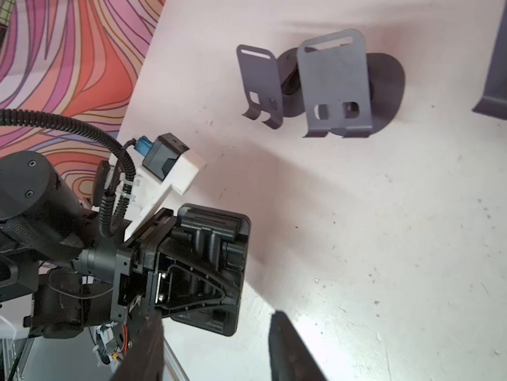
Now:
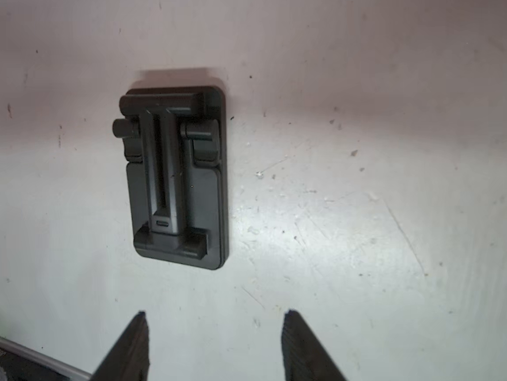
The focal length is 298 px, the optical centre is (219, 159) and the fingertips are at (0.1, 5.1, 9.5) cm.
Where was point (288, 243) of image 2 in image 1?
[316, 333]
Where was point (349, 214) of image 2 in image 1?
[360, 339]
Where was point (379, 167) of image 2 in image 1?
[388, 321]
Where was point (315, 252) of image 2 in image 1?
[330, 350]
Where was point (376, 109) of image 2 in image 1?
[399, 284]
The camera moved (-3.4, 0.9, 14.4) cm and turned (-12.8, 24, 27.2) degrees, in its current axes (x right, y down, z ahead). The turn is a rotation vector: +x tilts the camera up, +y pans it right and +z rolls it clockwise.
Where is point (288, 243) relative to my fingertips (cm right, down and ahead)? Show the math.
Match in image 1: (316, 333)
Lens distortion: small, but non-square pixels can throw off triangulation
Estimated depth ≈ 19.5 cm
Right of the camera ≈ 4.5 cm
Down from the camera ≈ 5.1 cm
Offset = (right, down, depth) − fingertips = (4.5, 5.1, 19.5) − (0.1, 5.1, 9.5) = (4.4, 0.0, 10.0) cm
Between the fingers? no
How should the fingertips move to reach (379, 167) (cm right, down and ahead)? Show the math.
Match in image 1: (388, 321)
Lens distortion: small
Without the rotation = (388, 321) rotated by (12.8, -24, -27.2) degrees = (275, 179)
Shift in x = 275 − 379 = -104 px
Pixels from centre = 275 − 219 = 56 px
Depth = (focal length × move right − pixels from centre × move ahead) ÷ shift = (298 × (-3.4) − 56 × 14.4) ÷ (-104) = (-1013.2 − 806.4) ÷ (-104) = -1819.6 ÷ (-104) = 17.5 cm
Right of the camera = (x − centre x) × depth ÷ focal length = (379 − 219) × 17.5 ÷ 298 = 9.4 cm
Down from the camera = (y − centre y) × depth ÷ focal length = (167 − 159) × 17.5 ÷ 298 = 0.5 cm
Offset = (right, down, depth) − fingertips = (9.4, 0.5, 17.5) − (0.1, 5.1, 9.5) = (9.3, -4.6, 8.0) cm
Between the fingers? no
